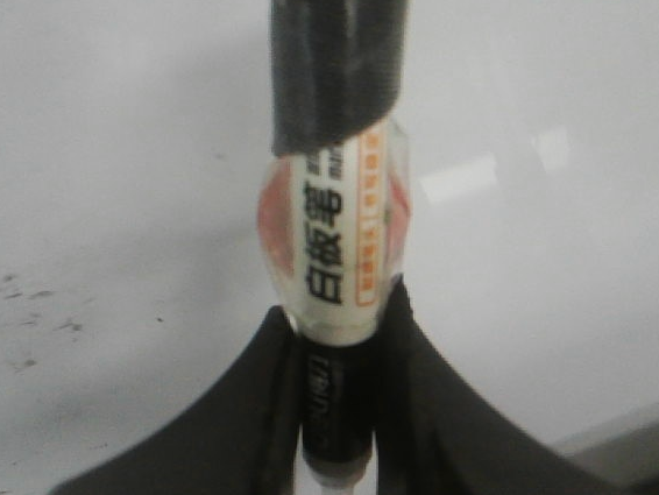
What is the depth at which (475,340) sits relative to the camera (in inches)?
10.42

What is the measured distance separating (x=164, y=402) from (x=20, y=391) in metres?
0.05

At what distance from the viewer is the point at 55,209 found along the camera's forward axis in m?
0.18

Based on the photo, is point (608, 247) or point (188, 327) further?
point (608, 247)

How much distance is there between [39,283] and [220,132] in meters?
0.08

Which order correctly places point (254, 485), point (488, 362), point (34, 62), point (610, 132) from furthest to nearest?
point (488, 362)
point (610, 132)
point (34, 62)
point (254, 485)

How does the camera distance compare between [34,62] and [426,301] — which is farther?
[426,301]

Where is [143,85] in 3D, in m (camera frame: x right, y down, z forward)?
(-0.052, -0.045, 0.159)

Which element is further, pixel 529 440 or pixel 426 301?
pixel 426 301

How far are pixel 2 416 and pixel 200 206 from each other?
11.7 cm

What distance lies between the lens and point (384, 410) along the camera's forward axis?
10.3 cm

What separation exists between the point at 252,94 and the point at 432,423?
11.8cm

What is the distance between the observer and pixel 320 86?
0.262 ft

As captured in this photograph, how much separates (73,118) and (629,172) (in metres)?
0.20

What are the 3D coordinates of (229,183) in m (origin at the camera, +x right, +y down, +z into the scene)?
(-0.032, -0.021, 0.185)

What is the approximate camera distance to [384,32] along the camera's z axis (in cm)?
7.8

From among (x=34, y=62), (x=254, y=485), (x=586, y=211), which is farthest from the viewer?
(x=586, y=211)

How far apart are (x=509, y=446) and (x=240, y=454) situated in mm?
34

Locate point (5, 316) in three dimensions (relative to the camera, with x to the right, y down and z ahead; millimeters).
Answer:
(-108, 23, 196)

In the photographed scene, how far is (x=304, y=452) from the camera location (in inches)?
4.61

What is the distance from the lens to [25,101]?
0.507 ft

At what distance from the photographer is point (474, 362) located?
0.902 feet

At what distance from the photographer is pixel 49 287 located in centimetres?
19.3
